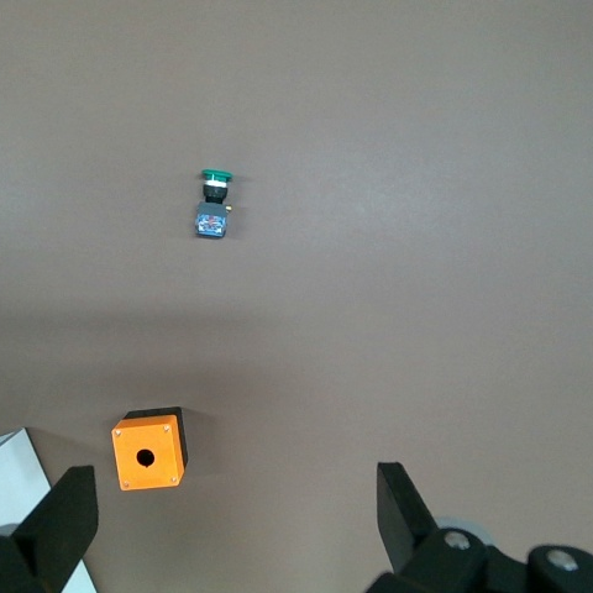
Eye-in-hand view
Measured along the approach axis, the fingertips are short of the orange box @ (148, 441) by 39.0 cm.
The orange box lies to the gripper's left.
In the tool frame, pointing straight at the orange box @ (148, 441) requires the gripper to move down.
